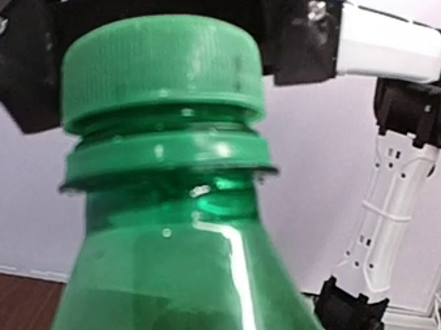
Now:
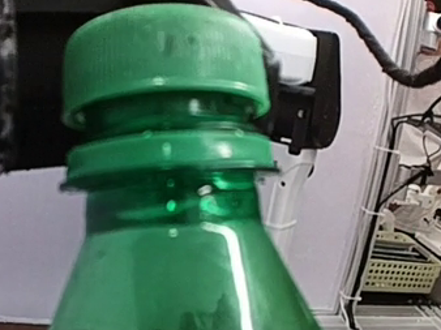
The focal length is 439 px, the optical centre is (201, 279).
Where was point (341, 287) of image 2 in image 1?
[437, 290]
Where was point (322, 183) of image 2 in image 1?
[431, 181]
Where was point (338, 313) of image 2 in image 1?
[431, 316]
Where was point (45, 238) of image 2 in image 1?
hidden
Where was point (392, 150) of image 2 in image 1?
out of view
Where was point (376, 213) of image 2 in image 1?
out of view
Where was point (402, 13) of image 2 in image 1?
out of view
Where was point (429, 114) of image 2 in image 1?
out of view
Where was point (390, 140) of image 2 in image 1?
out of view
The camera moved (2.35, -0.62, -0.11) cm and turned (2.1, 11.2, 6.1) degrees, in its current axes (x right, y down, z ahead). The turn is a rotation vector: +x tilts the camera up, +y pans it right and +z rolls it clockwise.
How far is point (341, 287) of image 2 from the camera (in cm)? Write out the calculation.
Match in image 1: (437, 290)
Lens distortion: too large to triangulate
Depth: about 81.1 cm
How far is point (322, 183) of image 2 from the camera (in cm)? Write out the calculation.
Match in image 1: (431, 181)
Lens distortion: too large to triangulate
Depth: about 71.5 cm
